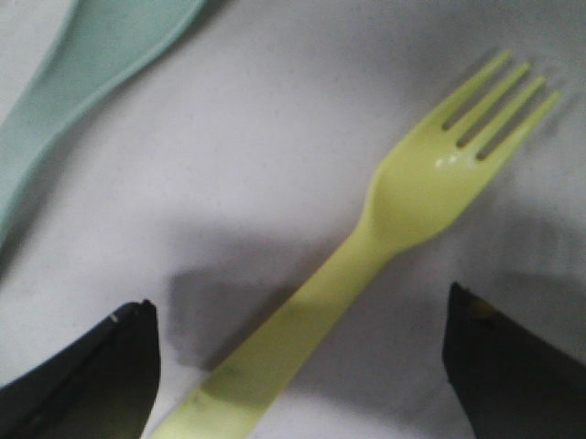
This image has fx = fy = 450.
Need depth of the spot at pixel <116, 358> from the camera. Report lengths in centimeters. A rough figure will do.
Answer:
Around 9 centimeters
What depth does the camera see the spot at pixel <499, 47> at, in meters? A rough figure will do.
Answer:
Around 0.13 meters
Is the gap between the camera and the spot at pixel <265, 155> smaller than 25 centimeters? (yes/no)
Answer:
Yes
